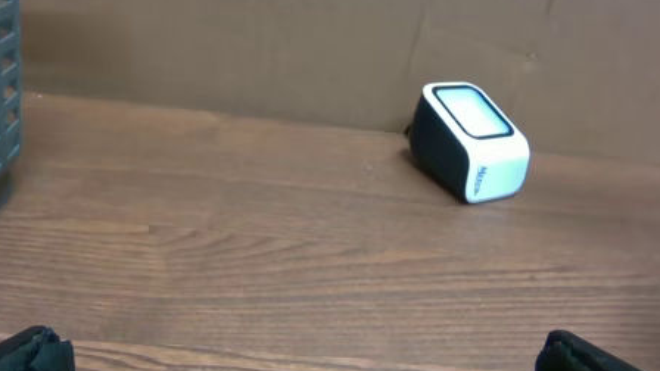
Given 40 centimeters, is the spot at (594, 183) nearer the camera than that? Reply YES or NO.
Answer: NO
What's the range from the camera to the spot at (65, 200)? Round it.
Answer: 39 centimeters
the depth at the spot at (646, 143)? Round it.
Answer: 68 centimeters
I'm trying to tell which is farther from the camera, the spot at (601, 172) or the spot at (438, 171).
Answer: the spot at (601, 172)
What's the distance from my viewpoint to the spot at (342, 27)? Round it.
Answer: 58 centimeters
